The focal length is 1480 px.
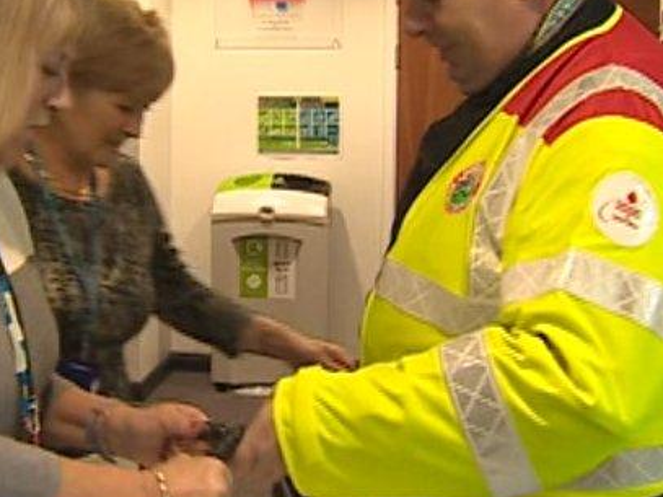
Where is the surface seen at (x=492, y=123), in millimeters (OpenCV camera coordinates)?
(163, -128, 1534)

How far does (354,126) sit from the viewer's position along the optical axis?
693cm

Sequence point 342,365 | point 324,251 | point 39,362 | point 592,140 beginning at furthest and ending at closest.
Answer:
1. point 324,251
2. point 342,365
3. point 39,362
4. point 592,140

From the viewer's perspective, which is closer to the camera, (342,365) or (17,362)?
(17,362)

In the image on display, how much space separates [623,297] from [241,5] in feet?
18.7

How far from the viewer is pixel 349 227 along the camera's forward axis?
23.0 feet

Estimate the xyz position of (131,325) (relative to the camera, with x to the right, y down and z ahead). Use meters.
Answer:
(-0.31, 0.12, 2.29)

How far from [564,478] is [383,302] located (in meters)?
0.32

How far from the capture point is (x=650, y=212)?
1.35 metres

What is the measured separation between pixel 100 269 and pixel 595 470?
3.30ft

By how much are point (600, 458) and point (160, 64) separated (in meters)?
1.08

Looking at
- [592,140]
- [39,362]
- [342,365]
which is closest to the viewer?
[592,140]

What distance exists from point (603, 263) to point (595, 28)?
0.32m

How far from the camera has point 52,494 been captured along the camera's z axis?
54.4 inches

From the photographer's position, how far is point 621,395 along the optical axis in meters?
1.34

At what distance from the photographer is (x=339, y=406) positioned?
1.42 metres

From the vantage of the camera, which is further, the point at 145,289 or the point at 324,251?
the point at 324,251

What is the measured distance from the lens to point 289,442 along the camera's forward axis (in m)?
1.44

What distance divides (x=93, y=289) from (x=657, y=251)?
3.53 feet

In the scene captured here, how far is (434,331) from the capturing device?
1541mm

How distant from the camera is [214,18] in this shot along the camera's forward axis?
6896 millimetres

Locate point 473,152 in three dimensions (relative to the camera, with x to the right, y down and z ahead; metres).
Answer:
(0.14, -0.10, 1.54)

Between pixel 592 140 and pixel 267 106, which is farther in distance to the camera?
pixel 267 106
